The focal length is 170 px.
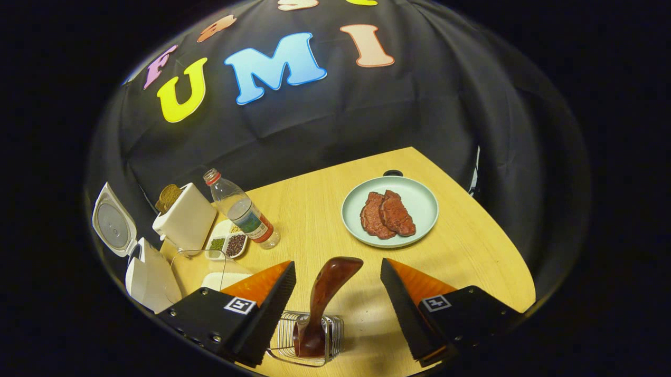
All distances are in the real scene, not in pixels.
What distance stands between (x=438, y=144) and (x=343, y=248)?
640mm

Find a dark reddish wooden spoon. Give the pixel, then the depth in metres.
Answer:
[328, 288], 0.121 metres

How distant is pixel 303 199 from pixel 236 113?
1.471 feet

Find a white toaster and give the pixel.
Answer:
(186, 220)

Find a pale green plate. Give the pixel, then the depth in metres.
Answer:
(421, 206), 0.322 metres

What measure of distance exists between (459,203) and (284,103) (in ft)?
2.041

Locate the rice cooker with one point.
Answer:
[149,275]

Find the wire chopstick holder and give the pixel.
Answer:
[328, 336]

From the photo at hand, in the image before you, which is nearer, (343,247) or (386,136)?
(343,247)

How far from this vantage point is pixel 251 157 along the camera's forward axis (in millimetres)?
594

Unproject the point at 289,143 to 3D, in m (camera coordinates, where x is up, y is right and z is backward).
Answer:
(0.186, -0.170, -0.586)

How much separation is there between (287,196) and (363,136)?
0.363m

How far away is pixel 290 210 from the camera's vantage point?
441 mm

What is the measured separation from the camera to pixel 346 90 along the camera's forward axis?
0.502m

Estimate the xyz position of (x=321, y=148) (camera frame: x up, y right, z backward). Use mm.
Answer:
(166, -51, -610)

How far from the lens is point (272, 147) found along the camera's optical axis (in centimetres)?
58.6

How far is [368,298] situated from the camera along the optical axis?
213mm

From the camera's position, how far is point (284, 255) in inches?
12.78

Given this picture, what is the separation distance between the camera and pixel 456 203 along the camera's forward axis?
0.307 metres

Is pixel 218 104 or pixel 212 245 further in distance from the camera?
pixel 218 104

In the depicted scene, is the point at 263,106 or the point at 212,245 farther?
the point at 263,106

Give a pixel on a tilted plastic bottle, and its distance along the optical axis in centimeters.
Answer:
(242, 213), 28.1 centimeters

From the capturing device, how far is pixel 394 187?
384 mm
